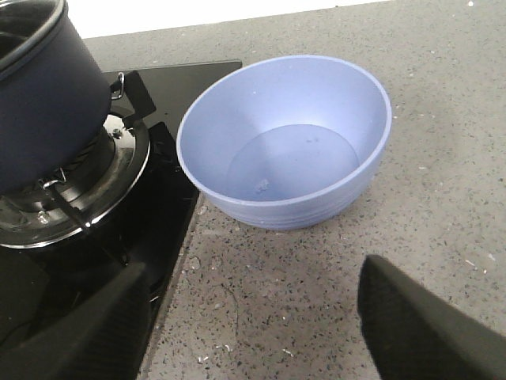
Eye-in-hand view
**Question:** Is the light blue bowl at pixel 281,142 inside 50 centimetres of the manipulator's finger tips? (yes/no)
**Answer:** yes

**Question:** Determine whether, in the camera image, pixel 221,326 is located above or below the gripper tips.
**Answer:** below

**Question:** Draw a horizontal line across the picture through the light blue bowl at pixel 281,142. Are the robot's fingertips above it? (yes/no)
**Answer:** no

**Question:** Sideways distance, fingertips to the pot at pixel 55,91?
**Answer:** left: 137 millimetres

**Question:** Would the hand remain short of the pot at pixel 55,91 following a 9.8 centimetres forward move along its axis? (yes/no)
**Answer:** yes

